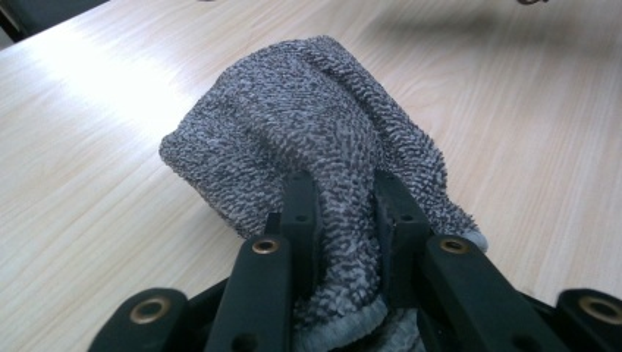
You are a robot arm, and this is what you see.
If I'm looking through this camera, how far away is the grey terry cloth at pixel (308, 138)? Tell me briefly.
The camera is separated from the grey terry cloth at pixel (308, 138) by 93 millimeters.
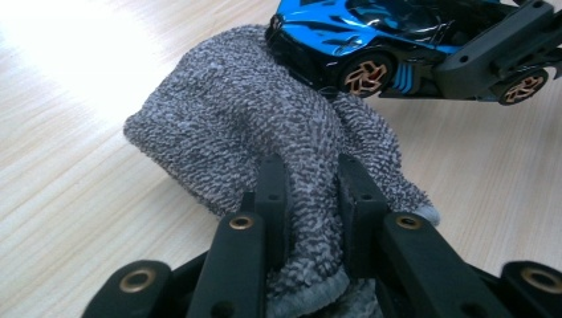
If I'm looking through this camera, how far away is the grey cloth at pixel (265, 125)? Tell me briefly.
The camera is separated from the grey cloth at pixel (265, 125) by 95 millimeters.
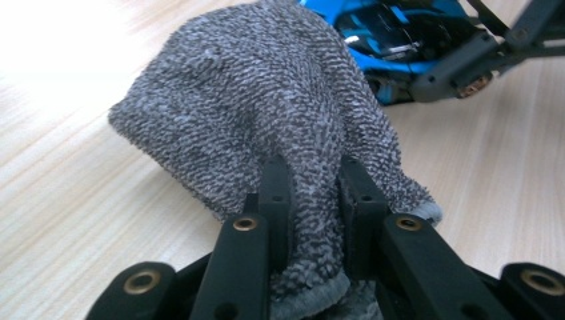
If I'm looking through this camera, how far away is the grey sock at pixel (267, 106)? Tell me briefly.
The camera is separated from the grey sock at pixel (267, 106) by 99 millimeters.
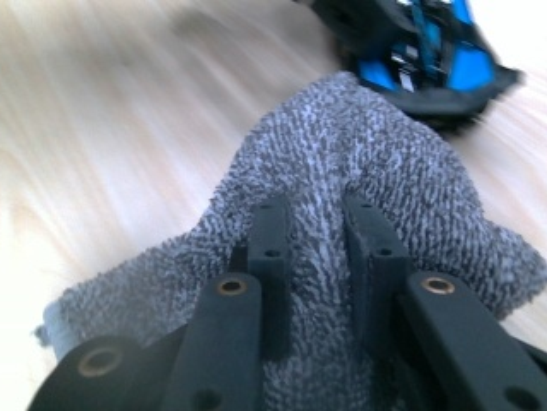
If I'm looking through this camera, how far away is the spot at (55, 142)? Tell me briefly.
The camera is separated from the spot at (55, 142) by 190 millimeters.
